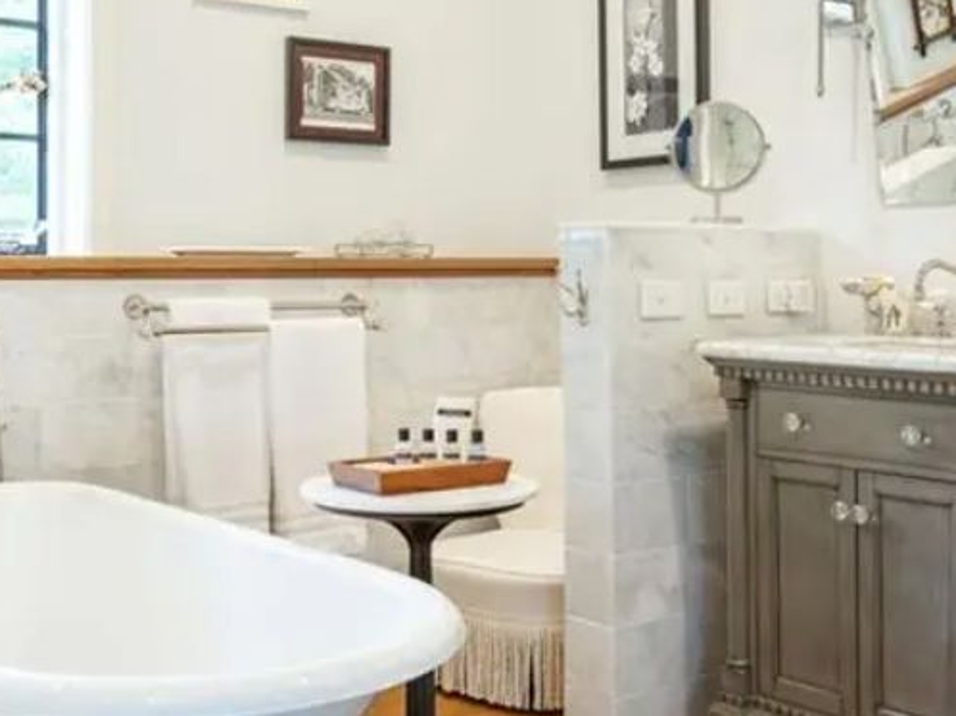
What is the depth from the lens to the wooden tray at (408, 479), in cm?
258.4
